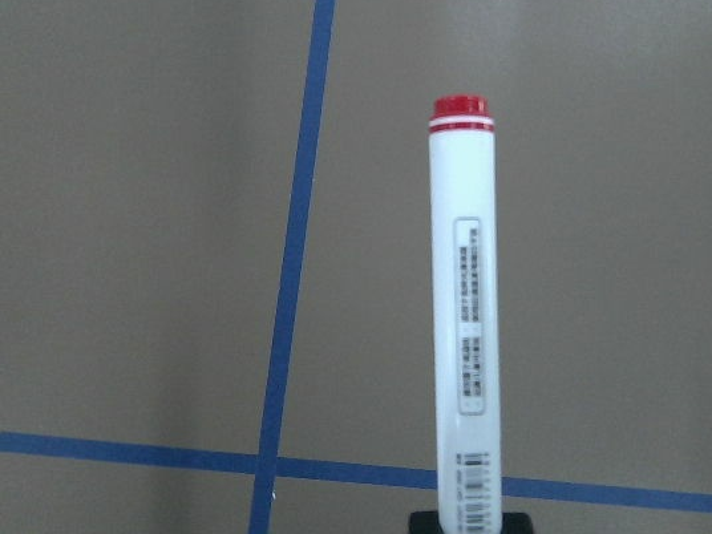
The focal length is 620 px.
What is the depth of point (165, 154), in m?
0.315
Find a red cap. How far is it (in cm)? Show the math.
Location: (456, 112)
Endpoints: (434, 113), (487, 112)
Apparent size = √((487 − 434)² + (113 − 112)²) = 53 px
Actual size ≈ 1.2 cm
Distance from the camera = focal length × actual size / apparent size = 620 × 1.2 / 53 = 14.0 cm
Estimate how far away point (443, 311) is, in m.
0.135
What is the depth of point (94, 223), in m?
0.311
